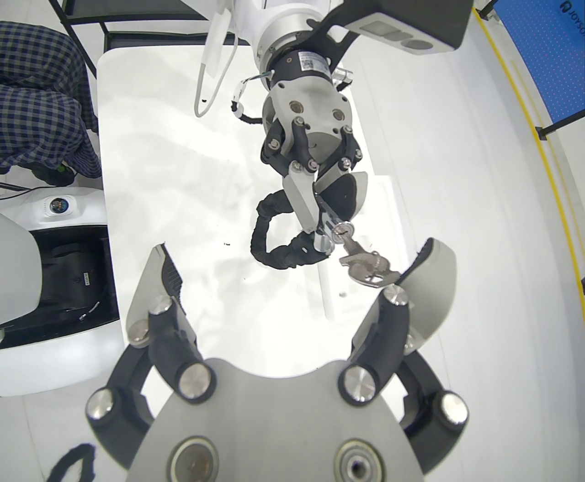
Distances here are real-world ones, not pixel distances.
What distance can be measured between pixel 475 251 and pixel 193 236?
1722 mm

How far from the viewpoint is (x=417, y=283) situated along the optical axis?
0.273 ft

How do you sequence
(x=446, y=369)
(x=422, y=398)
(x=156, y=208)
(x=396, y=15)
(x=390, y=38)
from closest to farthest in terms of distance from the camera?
(x=422, y=398) < (x=396, y=15) < (x=390, y=38) < (x=156, y=208) < (x=446, y=369)

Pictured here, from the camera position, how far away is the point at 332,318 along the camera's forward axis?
44.5 centimetres

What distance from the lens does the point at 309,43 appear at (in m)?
0.175

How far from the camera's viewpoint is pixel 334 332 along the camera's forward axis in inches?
18.49

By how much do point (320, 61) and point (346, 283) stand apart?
0.395 meters

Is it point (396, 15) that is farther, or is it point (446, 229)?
point (446, 229)

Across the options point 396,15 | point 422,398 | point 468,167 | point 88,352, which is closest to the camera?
point 422,398

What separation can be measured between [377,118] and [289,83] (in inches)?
55.19

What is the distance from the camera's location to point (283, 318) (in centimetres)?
45.0

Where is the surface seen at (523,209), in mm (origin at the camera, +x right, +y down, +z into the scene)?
(1854, -158, 1560)

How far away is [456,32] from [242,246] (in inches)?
16.41

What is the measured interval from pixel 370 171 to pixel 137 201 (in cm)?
51.5

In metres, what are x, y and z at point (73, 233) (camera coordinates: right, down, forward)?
(-0.634, 0.012, 0.621)

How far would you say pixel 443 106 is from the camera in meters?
1.501

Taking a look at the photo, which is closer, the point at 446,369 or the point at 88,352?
the point at 88,352

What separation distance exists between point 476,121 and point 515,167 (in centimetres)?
50.2

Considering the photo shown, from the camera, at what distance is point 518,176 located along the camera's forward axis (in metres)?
1.608

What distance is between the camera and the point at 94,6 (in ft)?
2.141

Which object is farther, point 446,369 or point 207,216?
point 446,369

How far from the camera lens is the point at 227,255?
0.443m

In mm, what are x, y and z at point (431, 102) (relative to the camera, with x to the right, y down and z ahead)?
(1031, -901, 1474)
